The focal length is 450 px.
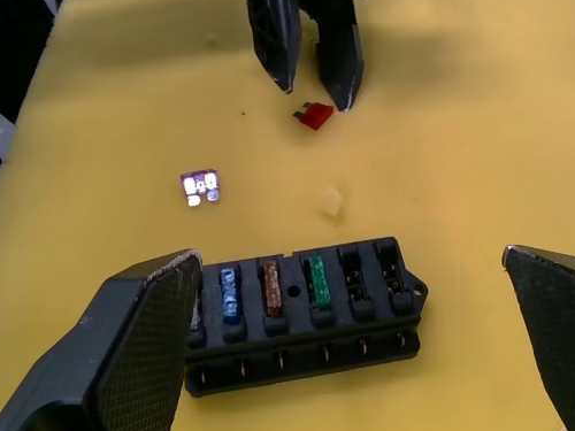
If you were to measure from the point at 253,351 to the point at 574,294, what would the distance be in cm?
11.3

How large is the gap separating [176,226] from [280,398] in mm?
95

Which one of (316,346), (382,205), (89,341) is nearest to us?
(89,341)

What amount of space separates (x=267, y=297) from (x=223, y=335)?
2.1cm

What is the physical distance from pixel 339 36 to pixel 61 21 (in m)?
0.197

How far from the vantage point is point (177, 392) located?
0.288ft

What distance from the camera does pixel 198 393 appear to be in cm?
16.9

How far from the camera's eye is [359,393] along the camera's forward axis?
0.585 ft

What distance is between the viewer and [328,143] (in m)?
0.250

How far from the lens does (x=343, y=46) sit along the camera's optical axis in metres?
0.272

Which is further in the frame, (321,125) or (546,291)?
(321,125)

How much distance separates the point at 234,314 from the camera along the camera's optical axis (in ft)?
0.522

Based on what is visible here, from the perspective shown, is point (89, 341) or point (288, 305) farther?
point (288, 305)

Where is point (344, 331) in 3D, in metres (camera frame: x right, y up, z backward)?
(0.021, -0.042, -0.162)

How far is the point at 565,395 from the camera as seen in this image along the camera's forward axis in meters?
0.079

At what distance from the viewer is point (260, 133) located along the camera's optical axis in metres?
0.254

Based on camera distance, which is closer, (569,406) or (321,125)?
(569,406)

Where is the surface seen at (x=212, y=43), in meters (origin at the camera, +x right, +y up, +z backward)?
(-0.049, 0.113, -0.296)

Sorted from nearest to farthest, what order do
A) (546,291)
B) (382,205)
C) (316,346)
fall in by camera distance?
(546,291) < (316,346) < (382,205)

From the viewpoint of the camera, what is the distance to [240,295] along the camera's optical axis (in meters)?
0.170

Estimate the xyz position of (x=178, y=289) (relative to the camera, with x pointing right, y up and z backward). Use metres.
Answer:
(-0.022, -0.014, -0.090)

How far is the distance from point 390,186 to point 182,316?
16.4cm

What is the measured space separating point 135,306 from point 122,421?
0.016m
